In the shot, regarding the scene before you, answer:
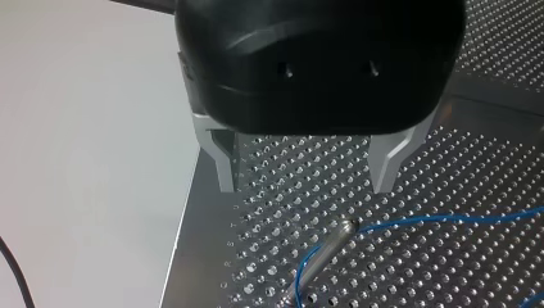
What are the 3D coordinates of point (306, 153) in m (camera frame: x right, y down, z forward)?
(0.035, -0.015, 0.456)

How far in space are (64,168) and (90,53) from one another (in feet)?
0.610

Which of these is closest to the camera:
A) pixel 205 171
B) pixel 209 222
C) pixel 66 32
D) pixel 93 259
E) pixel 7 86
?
pixel 93 259

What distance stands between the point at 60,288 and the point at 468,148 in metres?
0.490

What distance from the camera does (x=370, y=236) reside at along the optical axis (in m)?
0.412

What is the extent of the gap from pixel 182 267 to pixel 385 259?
202mm

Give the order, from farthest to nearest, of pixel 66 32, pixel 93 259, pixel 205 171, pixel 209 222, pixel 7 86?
1. pixel 66 32
2. pixel 7 86
3. pixel 205 171
4. pixel 209 222
5. pixel 93 259

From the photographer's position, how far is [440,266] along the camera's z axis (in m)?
0.410

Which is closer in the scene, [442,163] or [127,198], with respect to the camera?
[127,198]

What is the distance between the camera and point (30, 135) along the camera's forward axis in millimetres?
416

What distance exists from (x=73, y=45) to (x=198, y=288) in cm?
36.6

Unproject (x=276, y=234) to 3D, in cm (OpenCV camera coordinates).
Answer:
(0.0, 6.9, 39.4)

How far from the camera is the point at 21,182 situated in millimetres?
379

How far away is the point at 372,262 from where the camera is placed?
397 mm

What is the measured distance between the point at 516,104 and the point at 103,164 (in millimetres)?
578

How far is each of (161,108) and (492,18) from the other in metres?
0.617

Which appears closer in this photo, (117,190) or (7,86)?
(117,190)

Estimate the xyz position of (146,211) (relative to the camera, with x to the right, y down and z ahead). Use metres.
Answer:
(-0.127, 0.044, 0.382)

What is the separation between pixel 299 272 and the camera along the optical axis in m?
0.321

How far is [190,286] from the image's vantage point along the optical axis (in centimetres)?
34.8

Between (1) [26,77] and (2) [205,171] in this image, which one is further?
(1) [26,77]

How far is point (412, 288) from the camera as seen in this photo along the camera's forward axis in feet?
1.281

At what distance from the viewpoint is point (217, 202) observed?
1.307 feet
